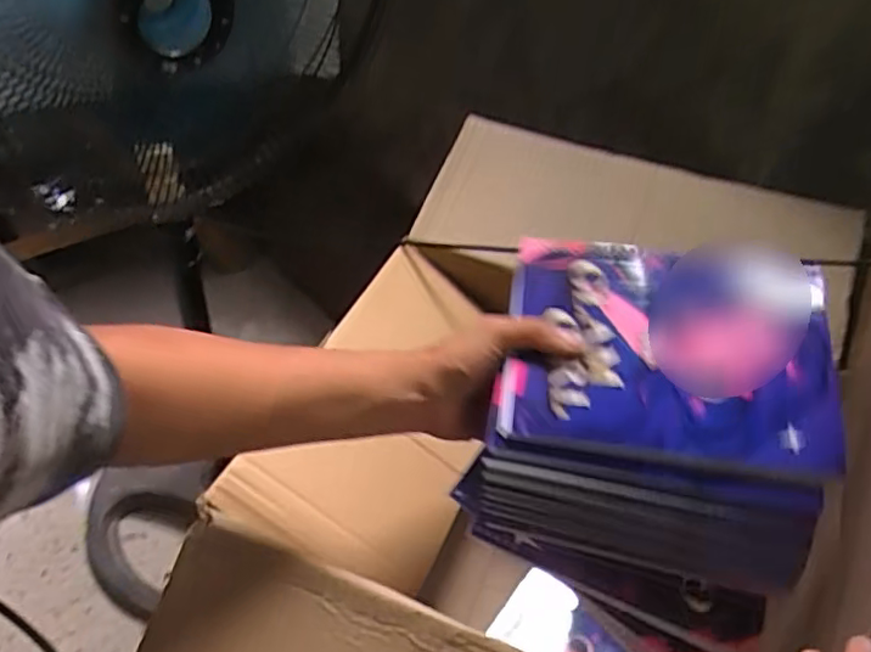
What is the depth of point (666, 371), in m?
0.44
